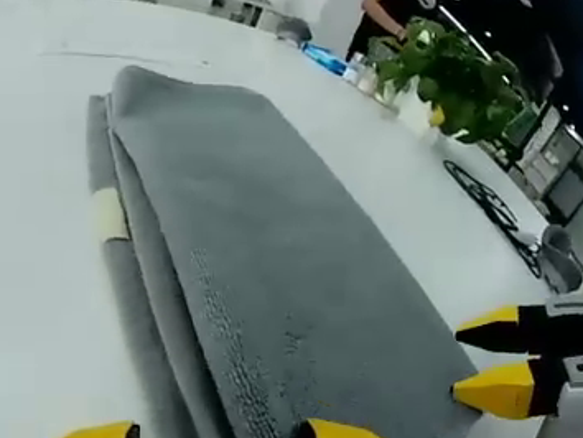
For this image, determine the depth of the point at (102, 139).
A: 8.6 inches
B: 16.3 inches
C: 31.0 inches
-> A
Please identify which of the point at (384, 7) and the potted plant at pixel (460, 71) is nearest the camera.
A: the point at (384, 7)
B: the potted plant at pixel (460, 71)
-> B
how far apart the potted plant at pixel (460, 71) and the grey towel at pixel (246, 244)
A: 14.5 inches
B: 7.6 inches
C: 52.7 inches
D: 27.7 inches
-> D
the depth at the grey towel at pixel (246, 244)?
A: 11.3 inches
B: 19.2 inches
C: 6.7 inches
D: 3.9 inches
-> C
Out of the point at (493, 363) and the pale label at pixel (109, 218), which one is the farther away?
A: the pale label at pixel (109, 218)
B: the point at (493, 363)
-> B
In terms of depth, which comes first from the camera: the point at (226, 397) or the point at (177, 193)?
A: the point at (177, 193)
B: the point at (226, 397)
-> B
